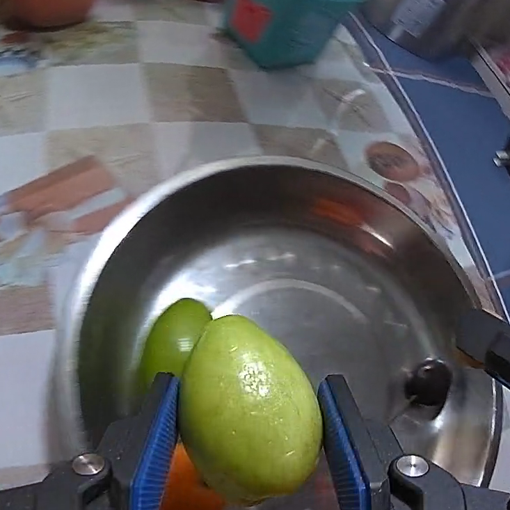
Q: Not the length, the width: how wide is the green fruit at pixel 250,420? Write numbers in words.
A: Four centimetres
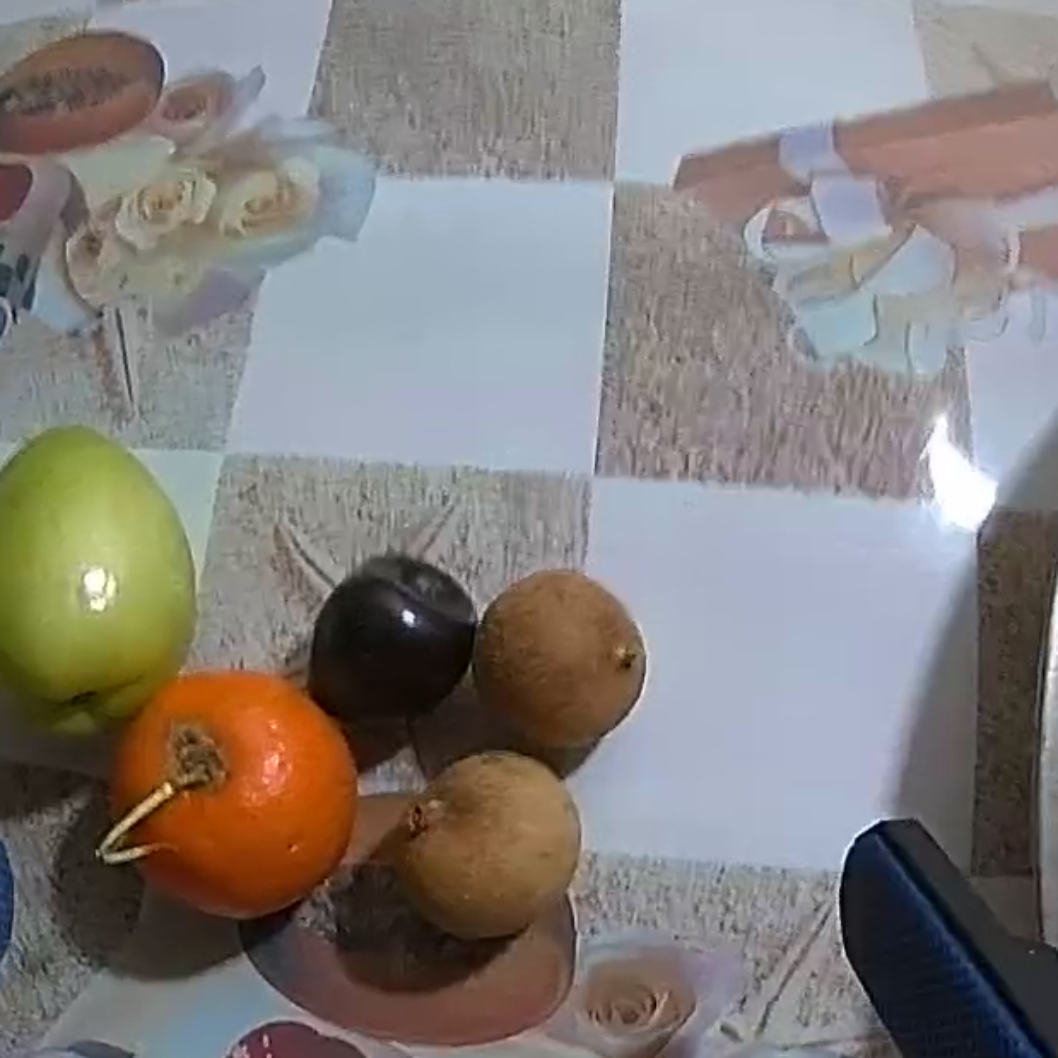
Q: Not the length, the width: how wide is the dark cherry at pixel 390,645? Write numbers in words.
A: Two centimetres
